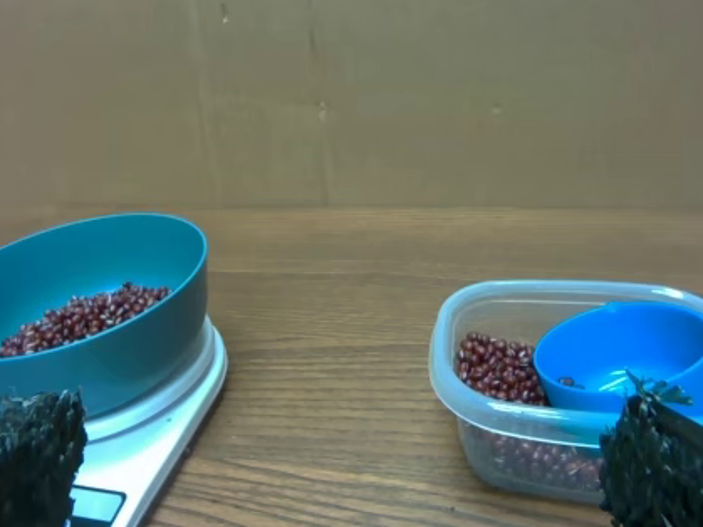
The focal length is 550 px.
Q1. Estimate the vertical offset, in the end effector's frame, from the end-effector axis to the scale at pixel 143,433. Use cm.
A1. down: 17.2 cm

Q2. Side of the blue bowl at pixel 76,259 with respect to the end effector: left or right?
A2. left

Q3. how far ahead of the gripper tips is the blue bowl at pixel 76,259 along its axis
Use cm.
A3. 28.3 cm

Q4. Would you say the scale is left or right of the gripper?
A4. left

Q5. Left or right of the gripper: the small blue plastic scoop?
A5. right

Q6. What distance separates the scale from the camera, in cm?
A6. 31.5 cm

Q7. Distance from the jaw tips to the small blue plastic scoop along the approach axis, in cm?
A7. 17.7 cm

